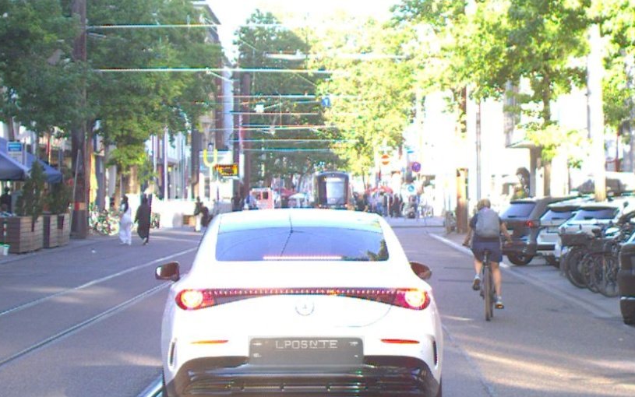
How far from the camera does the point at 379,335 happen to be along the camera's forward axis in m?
16.3

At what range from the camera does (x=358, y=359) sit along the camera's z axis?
54.0ft

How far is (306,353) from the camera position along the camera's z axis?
16317mm

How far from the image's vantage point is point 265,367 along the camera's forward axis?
16.2 meters

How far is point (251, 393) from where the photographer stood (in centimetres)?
1627

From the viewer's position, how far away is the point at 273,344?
16.3 meters

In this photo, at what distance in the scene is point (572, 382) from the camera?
22923 mm

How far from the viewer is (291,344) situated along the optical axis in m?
16.3
